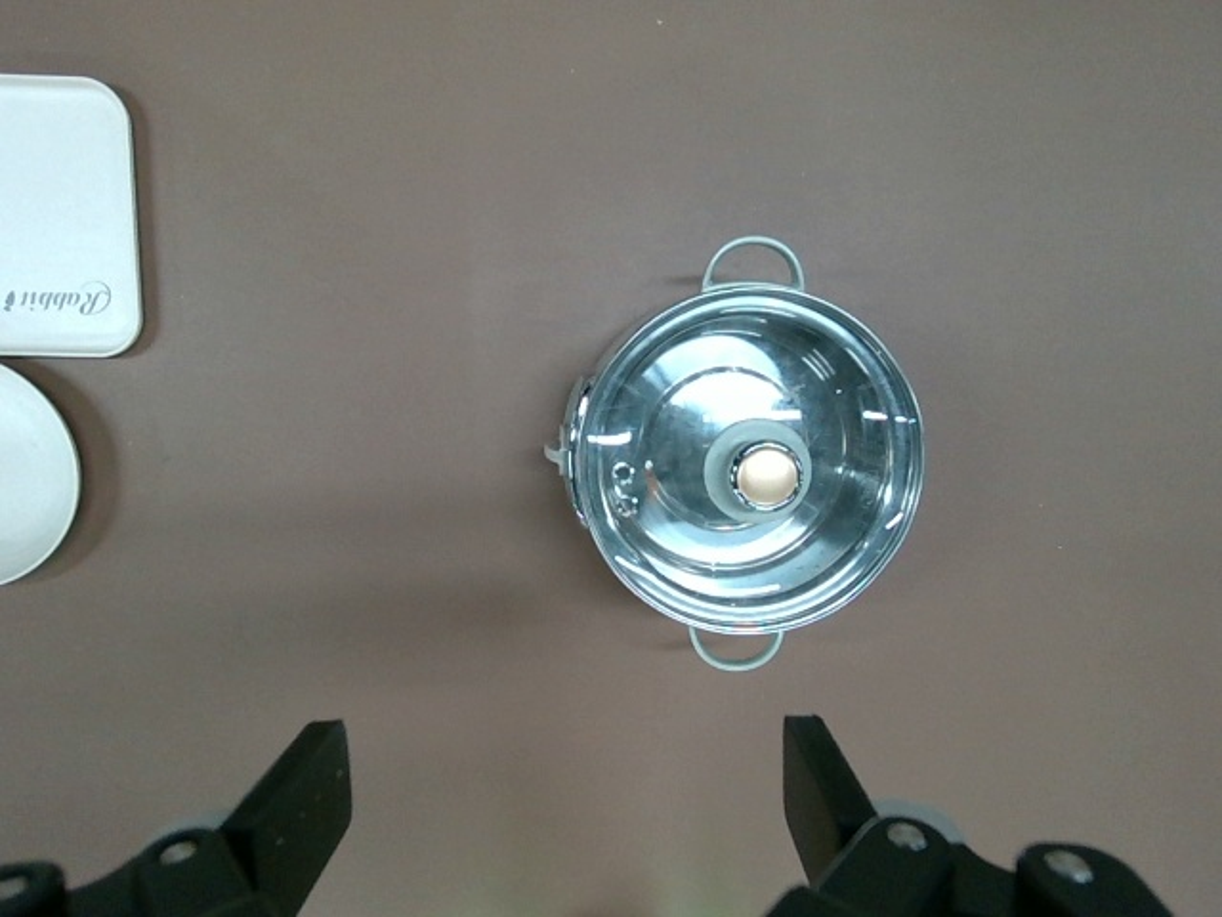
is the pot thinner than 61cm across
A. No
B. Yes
B
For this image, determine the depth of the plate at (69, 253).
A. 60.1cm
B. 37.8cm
A
